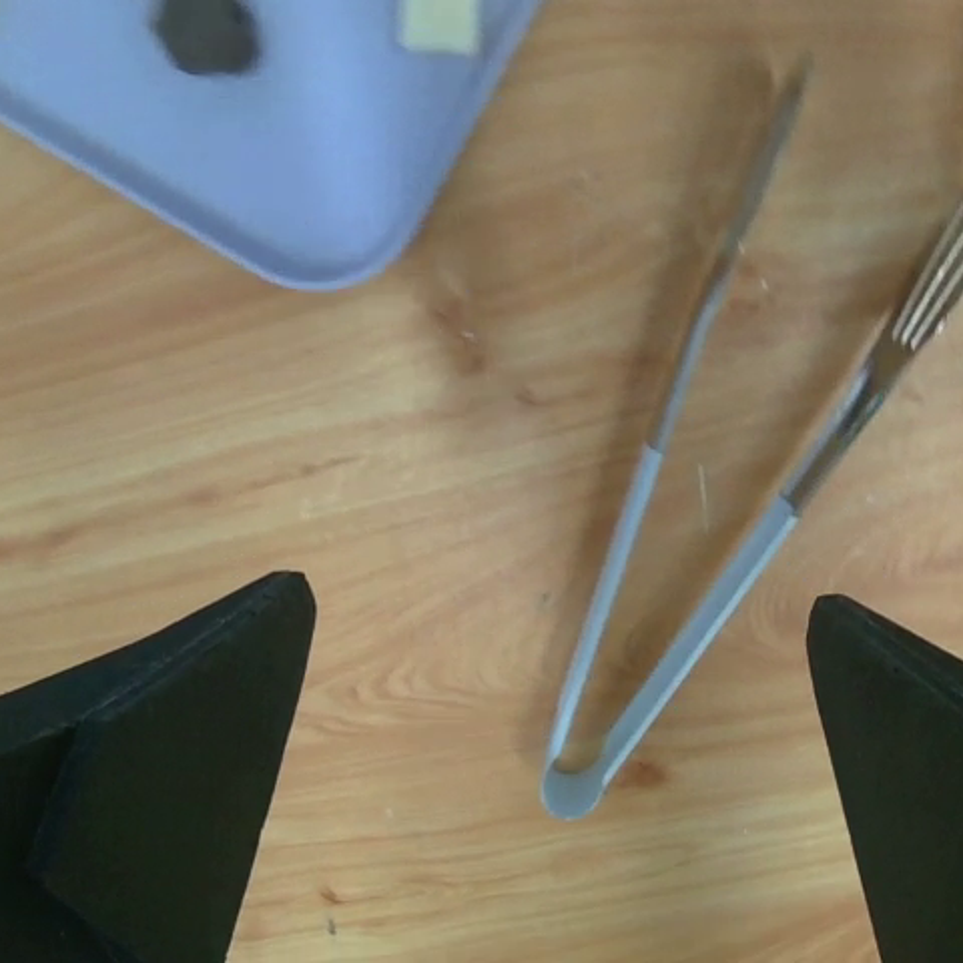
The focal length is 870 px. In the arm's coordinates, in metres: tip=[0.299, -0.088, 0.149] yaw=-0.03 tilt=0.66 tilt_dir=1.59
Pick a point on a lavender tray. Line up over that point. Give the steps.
Lavender tray: pixel (287, 159)
Spot straight below the gripper: (581, 458)
Offset right in the picture ≈ -0.090 m
Offset up in the picture ≈ 0.090 m
Picture right, in the arm's axes = (cos(yaw), sin(yaw)) = (cos(-0.03), sin(-0.03)) = (1.000, -0.030)
Picture up, in the arm's axes = (-sin(yaw), cos(yaw)) = (0.030, 1.000)
Move = offset right * picture right + offset up * picture up = -0.090 * (1.000, -0.030) + 0.090 * (0.030, 1.000) = (-0.087, 0.093) m
Goal = tip + move = (0.299, -0.088) + (-0.087, 0.093) = (0.212, 0.005) m
Length of the move = sqrt((-0.087)^2 + 0.093^2) = 0.127 m
Lined up before the move (within 0.02 m)? 0.127 >= 0.02, so no
